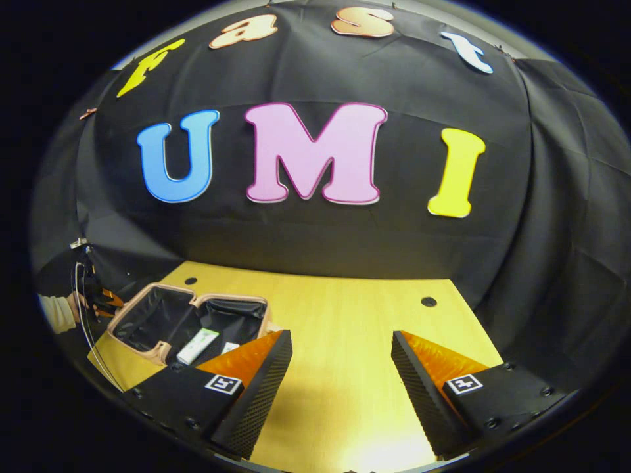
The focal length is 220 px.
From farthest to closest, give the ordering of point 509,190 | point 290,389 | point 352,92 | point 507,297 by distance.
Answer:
1. point 507,297
2. point 509,190
3. point 352,92
4. point 290,389

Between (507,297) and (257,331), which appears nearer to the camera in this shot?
(257,331)

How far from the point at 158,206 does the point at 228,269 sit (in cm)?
41.4

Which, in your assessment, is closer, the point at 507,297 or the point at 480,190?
the point at 480,190

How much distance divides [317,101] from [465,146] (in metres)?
0.447

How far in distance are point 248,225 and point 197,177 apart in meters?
0.247

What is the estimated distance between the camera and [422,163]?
0.499 meters

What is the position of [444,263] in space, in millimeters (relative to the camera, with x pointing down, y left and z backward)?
(107, -462, -655)

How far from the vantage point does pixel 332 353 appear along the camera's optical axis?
43.2 centimetres

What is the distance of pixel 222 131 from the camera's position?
0.496 metres

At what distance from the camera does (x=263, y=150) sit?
51.8cm

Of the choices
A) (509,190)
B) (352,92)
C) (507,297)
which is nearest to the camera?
(352,92)

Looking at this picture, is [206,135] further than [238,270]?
No

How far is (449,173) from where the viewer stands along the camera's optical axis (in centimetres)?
50.1

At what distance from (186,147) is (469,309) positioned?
1091 millimetres

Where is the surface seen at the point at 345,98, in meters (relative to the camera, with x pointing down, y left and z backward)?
(-0.411, -0.065, -0.436)

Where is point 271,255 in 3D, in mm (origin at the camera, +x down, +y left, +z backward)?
(75, 154, -716)

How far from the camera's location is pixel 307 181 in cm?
55.0

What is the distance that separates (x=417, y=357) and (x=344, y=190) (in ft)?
1.678

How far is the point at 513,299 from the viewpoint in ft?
1.776

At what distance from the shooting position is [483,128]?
41.5 cm

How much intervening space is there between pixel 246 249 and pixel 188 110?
583 millimetres

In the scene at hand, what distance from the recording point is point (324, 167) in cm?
52.4
